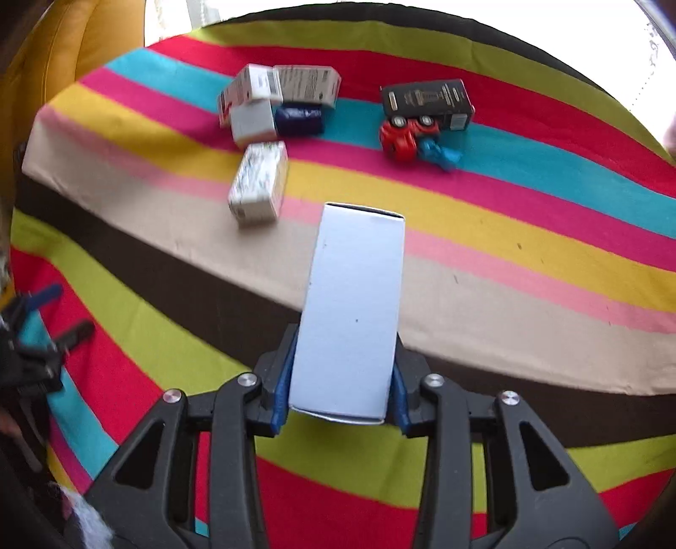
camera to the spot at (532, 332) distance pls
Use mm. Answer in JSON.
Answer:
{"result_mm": 120}
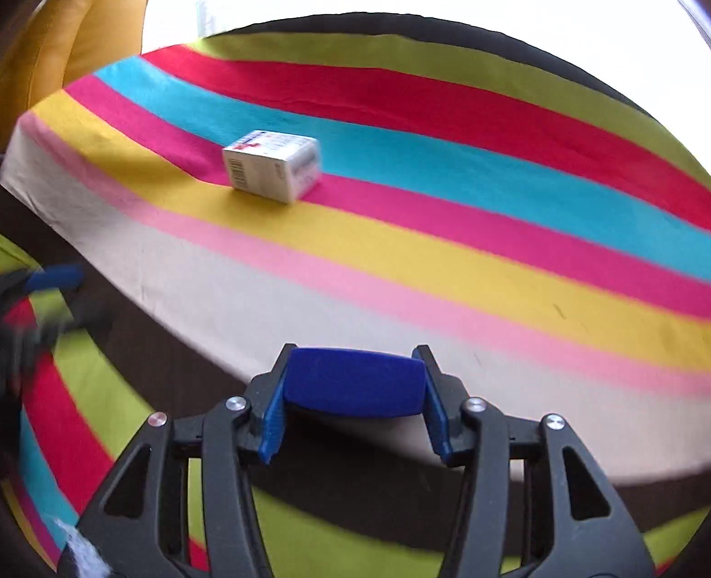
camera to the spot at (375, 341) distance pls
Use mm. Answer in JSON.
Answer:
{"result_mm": 118}
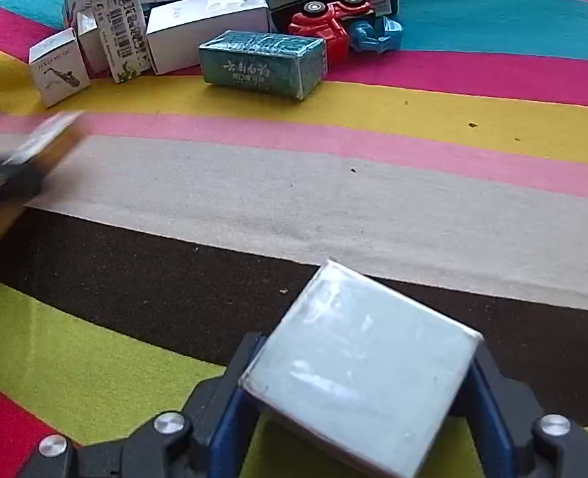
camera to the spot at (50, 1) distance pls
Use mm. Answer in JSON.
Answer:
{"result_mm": 307}
